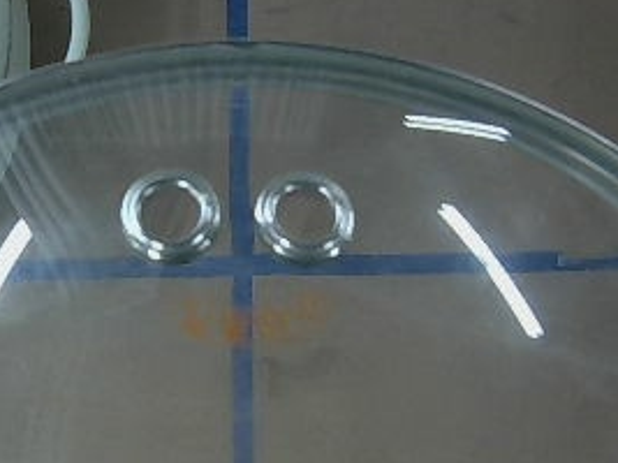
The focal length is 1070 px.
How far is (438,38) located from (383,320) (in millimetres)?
138

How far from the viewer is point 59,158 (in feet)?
0.654

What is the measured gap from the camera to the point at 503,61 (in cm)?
51.9

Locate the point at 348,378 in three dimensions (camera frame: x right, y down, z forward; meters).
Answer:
(0.018, 0.066, 0.480)

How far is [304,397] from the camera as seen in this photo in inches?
18.62

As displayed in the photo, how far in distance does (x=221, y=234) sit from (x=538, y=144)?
0.072m

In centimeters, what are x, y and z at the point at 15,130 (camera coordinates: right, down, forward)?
(-5.3, -1.8, 19.0)

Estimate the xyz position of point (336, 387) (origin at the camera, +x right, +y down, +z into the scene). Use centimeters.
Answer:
(1.2, 7.0, 47.8)

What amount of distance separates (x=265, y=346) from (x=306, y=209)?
286mm

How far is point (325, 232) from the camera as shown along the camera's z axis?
0.802 ft

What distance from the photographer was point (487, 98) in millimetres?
197

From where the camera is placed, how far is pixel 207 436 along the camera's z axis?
1.455 ft

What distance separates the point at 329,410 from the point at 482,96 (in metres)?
0.299

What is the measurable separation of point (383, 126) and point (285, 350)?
0.954 ft

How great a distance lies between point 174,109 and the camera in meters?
0.197

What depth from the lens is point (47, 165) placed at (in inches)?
7.86

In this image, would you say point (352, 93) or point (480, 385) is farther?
point (480, 385)

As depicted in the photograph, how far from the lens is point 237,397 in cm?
45.9

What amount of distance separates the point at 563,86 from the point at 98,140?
0.364 meters
